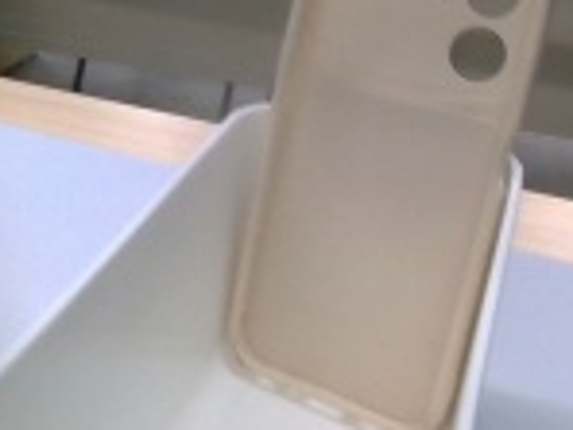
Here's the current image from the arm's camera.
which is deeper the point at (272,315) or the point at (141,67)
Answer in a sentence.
I'd go with the point at (141,67).
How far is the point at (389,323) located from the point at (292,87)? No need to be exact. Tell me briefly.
9 centimeters
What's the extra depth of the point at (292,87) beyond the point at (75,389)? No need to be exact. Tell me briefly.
Around 9 centimeters, I think.
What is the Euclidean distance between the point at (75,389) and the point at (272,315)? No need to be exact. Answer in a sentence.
It's about 11 centimeters.
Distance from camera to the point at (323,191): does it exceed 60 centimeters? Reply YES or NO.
NO
